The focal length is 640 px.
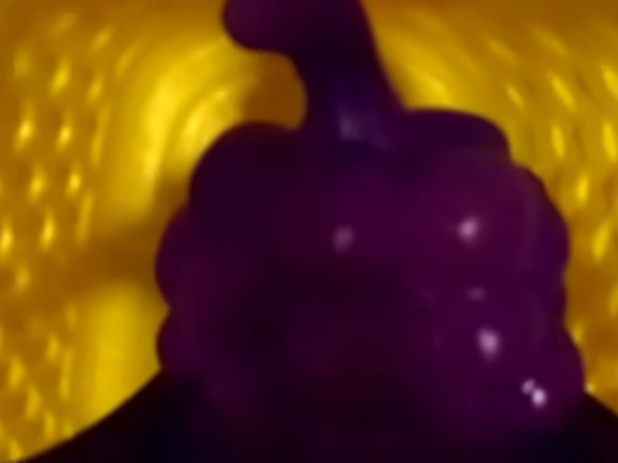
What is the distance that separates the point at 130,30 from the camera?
164 millimetres

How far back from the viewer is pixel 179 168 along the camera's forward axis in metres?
0.204

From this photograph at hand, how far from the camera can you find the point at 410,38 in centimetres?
19.5

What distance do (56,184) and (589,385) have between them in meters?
0.156

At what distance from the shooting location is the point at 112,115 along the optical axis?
181 mm

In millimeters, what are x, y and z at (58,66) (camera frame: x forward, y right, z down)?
(142, -61, -39)

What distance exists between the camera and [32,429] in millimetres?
162

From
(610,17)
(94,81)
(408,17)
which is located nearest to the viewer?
(610,17)

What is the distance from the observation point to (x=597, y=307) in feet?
0.550

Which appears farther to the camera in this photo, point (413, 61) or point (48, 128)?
point (413, 61)

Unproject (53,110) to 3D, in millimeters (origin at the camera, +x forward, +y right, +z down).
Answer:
(148, -64, -29)

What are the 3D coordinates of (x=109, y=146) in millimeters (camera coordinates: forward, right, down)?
(185, -60, -25)

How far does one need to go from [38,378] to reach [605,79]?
0.570 feet

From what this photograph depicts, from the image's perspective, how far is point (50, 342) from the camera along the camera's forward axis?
170 millimetres

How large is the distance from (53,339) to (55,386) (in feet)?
0.054

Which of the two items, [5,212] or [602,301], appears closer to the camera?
[5,212]

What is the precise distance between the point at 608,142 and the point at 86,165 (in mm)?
148

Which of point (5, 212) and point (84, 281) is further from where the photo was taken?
point (84, 281)

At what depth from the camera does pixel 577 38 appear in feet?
0.482

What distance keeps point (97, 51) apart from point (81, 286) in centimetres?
7.1

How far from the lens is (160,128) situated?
197mm

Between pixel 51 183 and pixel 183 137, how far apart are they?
0.180 ft

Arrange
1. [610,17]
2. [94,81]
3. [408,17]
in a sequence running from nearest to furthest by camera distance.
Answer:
[610,17] < [94,81] < [408,17]
